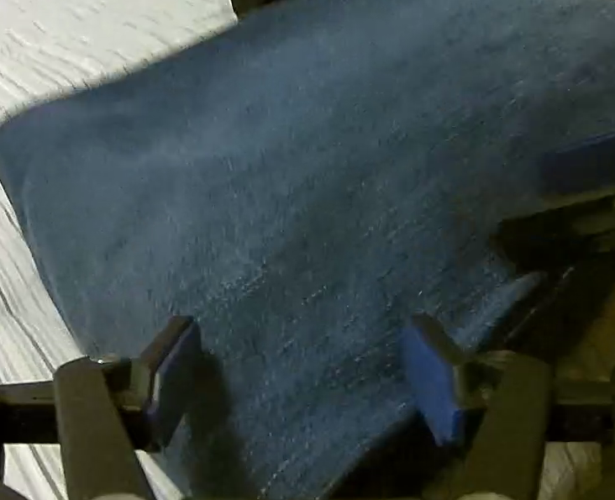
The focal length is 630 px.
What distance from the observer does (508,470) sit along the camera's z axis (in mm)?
72

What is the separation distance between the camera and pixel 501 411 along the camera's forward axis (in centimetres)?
8.8

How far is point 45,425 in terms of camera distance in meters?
0.097

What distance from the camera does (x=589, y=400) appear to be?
0.091 meters

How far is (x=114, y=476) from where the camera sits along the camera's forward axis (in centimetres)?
7.1
